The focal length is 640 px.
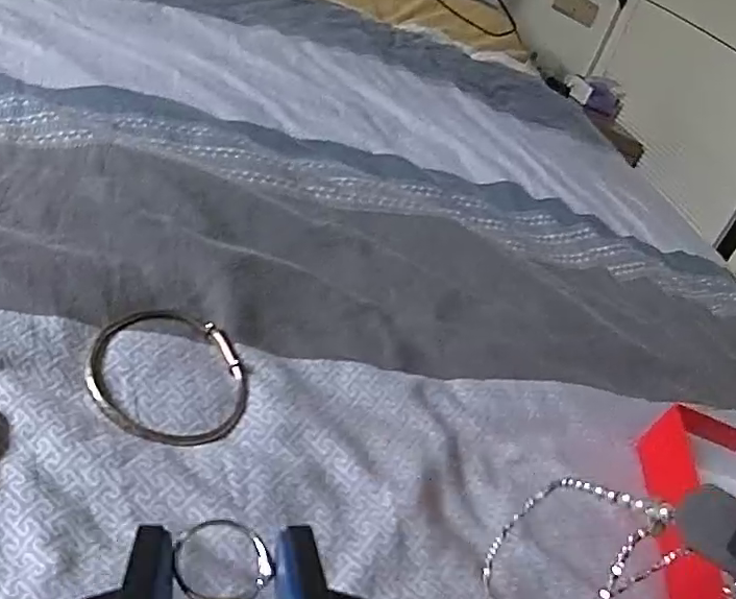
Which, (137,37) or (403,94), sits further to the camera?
(403,94)

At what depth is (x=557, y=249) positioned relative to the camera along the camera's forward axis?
53.1 centimetres

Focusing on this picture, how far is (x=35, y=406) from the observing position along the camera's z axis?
0.219 meters

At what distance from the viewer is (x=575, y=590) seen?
26.1 cm

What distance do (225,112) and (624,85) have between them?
1.781 metres

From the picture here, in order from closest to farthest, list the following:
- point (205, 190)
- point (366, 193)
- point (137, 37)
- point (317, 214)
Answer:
point (205, 190)
point (317, 214)
point (366, 193)
point (137, 37)

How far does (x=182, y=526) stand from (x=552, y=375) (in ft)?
0.804

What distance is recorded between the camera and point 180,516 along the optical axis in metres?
0.212

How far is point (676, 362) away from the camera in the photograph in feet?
1.511

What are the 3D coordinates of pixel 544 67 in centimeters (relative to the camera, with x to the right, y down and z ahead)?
(59.1, -74.1, 191.5)

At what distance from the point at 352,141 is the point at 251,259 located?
0.244 meters

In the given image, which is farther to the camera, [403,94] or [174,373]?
[403,94]

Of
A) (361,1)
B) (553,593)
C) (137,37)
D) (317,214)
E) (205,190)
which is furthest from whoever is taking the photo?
(361,1)

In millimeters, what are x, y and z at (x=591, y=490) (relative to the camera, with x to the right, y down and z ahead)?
(121, 95, 312)

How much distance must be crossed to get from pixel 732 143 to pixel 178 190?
5.338 ft

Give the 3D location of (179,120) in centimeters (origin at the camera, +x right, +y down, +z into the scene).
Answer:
(-13.2, -13.4, 44.3)

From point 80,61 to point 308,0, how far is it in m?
0.639

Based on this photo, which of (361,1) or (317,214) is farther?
(361,1)

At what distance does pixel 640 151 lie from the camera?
70.65 inches

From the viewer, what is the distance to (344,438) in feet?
0.896

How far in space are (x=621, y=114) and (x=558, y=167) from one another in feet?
4.335

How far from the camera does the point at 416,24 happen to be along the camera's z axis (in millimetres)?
1212

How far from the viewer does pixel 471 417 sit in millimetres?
319
